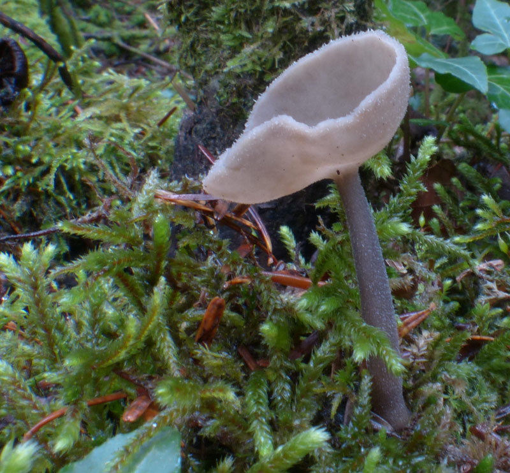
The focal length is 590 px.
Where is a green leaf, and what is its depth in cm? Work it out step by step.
Pixel: (459, 69)
Opposite edges: (416, 58), (486, 78)
Size in the image = sqrt((486 - 416)^2 + (78 - 58)^2) = 73 px
True size: about 1.8 cm
Distance = focal length * true size / size in the image = 590 * 1.8 / 73 = 14.5 cm
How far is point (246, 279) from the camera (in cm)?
12.4
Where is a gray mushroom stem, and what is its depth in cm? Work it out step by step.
Pixel: (373, 296)
Opposite edges: (350, 169), (396, 428)
Size in the image = sqrt((396 - 350)^2 + (428 - 169)^2) = 263 px
True size: about 4.8 cm
Distance = focal length * true size / size in the image = 590 * 4.8 / 263 = 10.8 cm
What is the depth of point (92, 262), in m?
0.113
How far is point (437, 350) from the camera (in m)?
0.123
